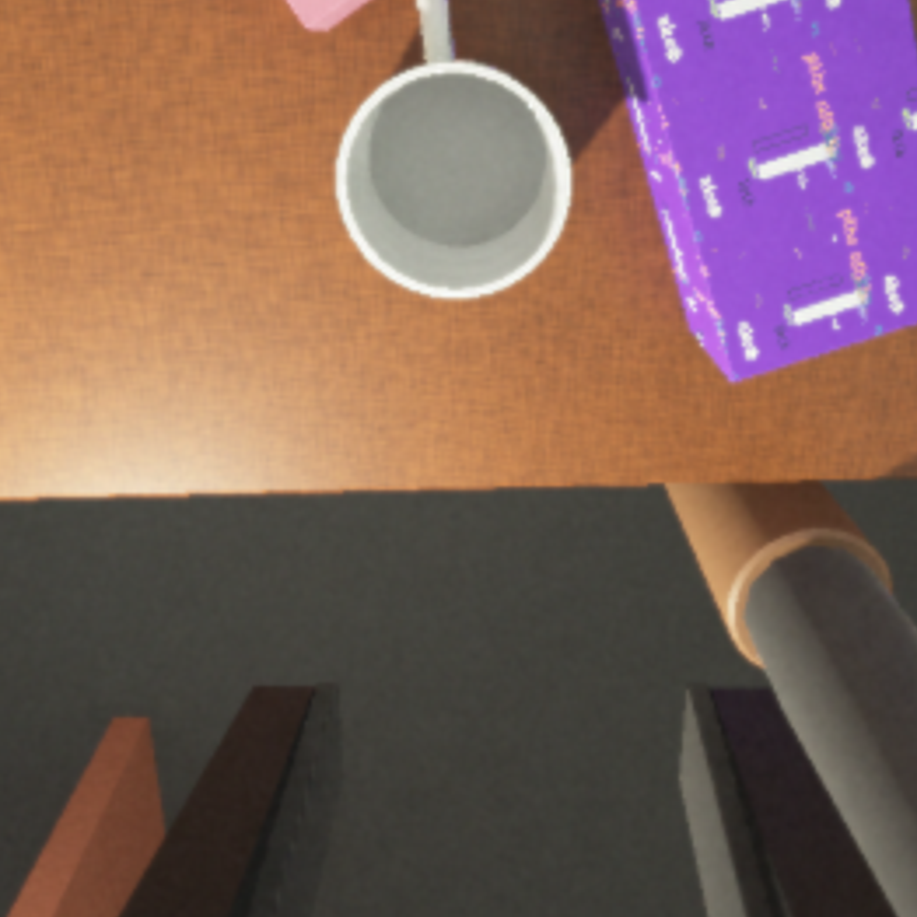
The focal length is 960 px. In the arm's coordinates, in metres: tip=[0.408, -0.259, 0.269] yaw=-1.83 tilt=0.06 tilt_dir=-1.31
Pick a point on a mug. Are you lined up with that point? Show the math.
Mug: pixel (453, 169)
Where the gripper would land: (480, 197)
Error right in the image ~ -0.013 m
Error up in the image ~ 0.012 m
Image right, in the arm's axes = (cos(yaw), sin(yaw)) = (cos(-1.83), sin(-1.83)) = (-0.256, -0.967)
Image up, in the arm's axes = (-sin(yaw), cos(yaw)) = (0.967, -0.256)
Move = error right * image right + error up * image up = -0.013 * (-0.256, -0.967) + 0.012 * (0.967, -0.256) = (0.015, 0.009) m
New position = tip + move = (0.408, -0.259) + (0.015, 0.009) = (0.423, -0.250) m
Distance to move = sqrt(0.015**2 + 0.009**2) = 0.017 m
Lined up (within 0.02 m)? 0.017 < 0.02, so yes
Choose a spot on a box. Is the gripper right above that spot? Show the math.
Box: pixel (771, 64)
Where the gripper would land: (480, 197)
Error right in the image ~ 0.108 m
Error up in the image ~ 0.063 m
Image right, in the arm's axes = (cos(yaw), sin(yaw)) = (cos(-1.83), sin(-1.83)) = (-0.256, -0.967)
Image up, in the arm's axes = (-sin(yaw), cos(yaw)) = (0.967, -0.256)
Move = error right * image right + error up * image up = 0.108 * (-0.256, -0.967) + 0.063 * (0.967, -0.256) = (0.033, -0.121) m
New position = tip + move = (0.408, -0.259) + (0.033, -0.121) = (0.441, -0.380) m
Distance to move = sqrt(0.033**2 + (-0.121)**2) = 0.125 m
Lined up (within 0.02 m)? 0.125 >= 0.02, so no
